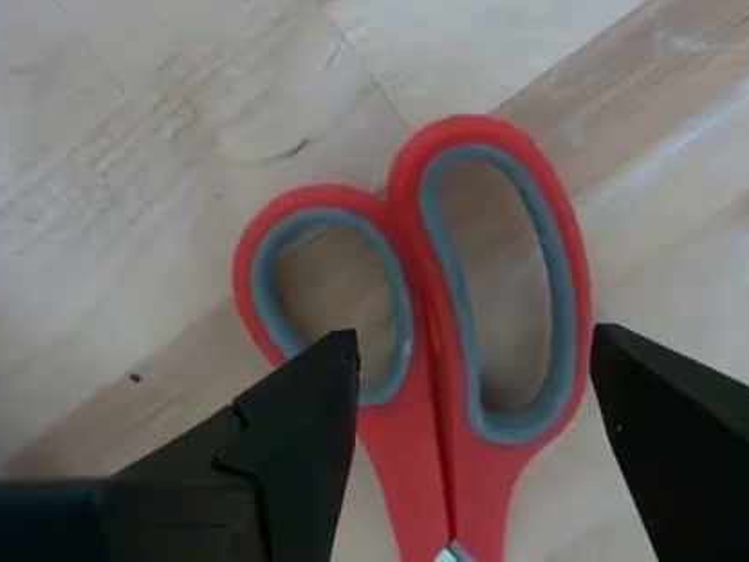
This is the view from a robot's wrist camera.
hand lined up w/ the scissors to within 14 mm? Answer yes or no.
No.

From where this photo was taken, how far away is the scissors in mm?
122 mm.

